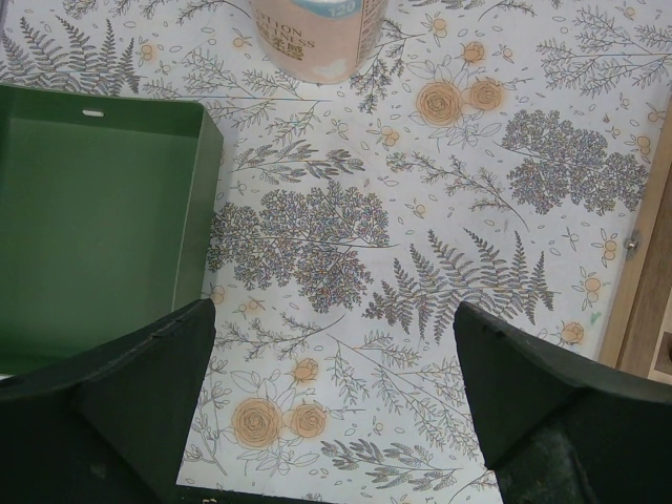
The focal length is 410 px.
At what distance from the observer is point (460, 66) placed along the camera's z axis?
0.350m

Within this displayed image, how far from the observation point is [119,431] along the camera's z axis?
0.086 meters

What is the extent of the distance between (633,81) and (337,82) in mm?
257

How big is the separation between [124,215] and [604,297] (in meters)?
0.401

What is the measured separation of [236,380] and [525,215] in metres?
0.272

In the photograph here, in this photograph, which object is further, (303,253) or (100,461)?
(303,253)

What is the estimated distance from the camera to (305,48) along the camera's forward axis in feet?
0.959

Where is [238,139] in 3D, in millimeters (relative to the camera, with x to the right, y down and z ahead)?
(-82, -98, 341)

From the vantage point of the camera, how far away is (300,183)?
339mm

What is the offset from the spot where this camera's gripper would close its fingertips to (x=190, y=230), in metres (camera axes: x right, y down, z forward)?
(-0.102, -0.037, 0.139)

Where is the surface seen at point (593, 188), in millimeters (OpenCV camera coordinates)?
(217, -57, 343)

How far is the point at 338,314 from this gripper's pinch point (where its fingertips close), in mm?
184

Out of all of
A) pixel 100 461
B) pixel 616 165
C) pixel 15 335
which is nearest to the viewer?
pixel 100 461

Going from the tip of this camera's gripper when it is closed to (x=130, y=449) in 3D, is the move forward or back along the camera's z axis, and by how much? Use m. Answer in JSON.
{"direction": "back", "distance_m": 0.059}

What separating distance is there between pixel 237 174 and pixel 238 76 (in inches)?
3.38

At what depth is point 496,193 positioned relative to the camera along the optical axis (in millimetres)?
341

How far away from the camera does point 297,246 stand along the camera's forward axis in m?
0.335

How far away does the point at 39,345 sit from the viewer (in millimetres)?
321

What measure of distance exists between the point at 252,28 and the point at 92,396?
35.2 cm

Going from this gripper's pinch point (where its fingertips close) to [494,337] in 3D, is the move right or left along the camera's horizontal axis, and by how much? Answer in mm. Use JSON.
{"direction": "right", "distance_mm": 44}

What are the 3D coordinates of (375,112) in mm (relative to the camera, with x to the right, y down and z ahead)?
(32, -121, 345)

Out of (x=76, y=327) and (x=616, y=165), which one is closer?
(x=76, y=327)

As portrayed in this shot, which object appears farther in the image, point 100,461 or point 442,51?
point 442,51

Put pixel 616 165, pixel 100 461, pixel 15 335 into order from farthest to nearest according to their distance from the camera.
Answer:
pixel 616 165, pixel 15 335, pixel 100 461

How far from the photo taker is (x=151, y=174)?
33.4 centimetres

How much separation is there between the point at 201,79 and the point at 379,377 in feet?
0.949

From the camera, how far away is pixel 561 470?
0.076 m
